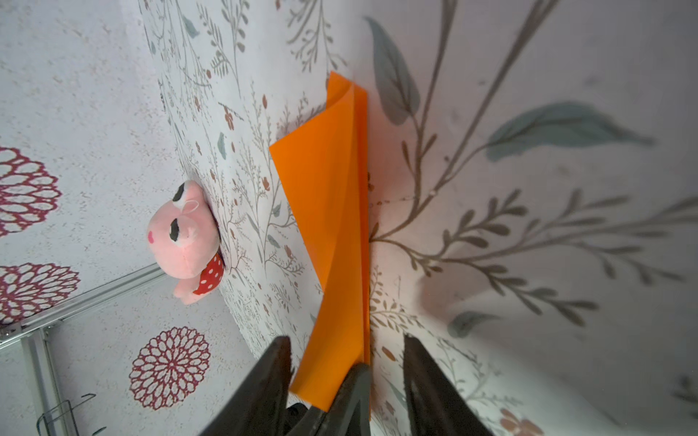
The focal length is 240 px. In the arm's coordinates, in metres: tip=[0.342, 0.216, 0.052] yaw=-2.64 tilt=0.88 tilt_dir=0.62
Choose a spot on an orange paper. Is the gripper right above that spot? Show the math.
Orange paper: at (318, 156)
Spot straight below the gripper: (401, 301)
Gap right in the image ≈ -0.045 m
Gap up in the image ≈ 0.055 m
Image right, in the arm's axes = (cos(yaw), sin(yaw)) = (cos(-2.64), sin(-2.64)) = (-0.877, -0.481)
Image up, in the arm's axes = (-sin(yaw), cos(yaw)) = (0.481, -0.877)
Move = gap right × image right + gap up × image up = -0.045 × (-0.877, -0.481) + 0.055 × (0.481, -0.877) = (0.066, -0.027) m
Target = tip + move = (0.342, 0.216) + (0.066, -0.027) = (0.408, 0.189) m
Length of the move = √(0.066² + (-0.027)²) = 0.071 m
Lined up (within 0.02 m)? 0.071 ≥ 0.02, so no
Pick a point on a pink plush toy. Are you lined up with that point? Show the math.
Pink plush toy: at (183, 232)
Spot straight below the gripper: (401, 301)
Gap right in the image ≈ -0.290 m
Gap up in the image ≈ -0.096 m, after correcting for the viewing angle (in raw pixels, the point is above the landing spot)
Image right, in the arm's axes = (cos(yaw), sin(yaw)) = (cos(-2.64), sin(-2.64)) = (-0.877, -0.481)
Image up, in the arm's axes = (-sin(yaw), cos(yaw)) = (0.481, -0.877)
Move = gap right × image right + gap up × image up = -0.290 × (-0.877, -0.481) + (-0.096) × (0.481, -0.877) = (0.208, 0.224) m
Target = tip + move = (0.342, 0.216) + (0.208, 0.224) = (0.550, 0.440) m
Length of the move = √(0.208² + 0.224²) = 0.306 m
Lined up (within 0.02 m)? 0.306 ≥ 0.02, so no
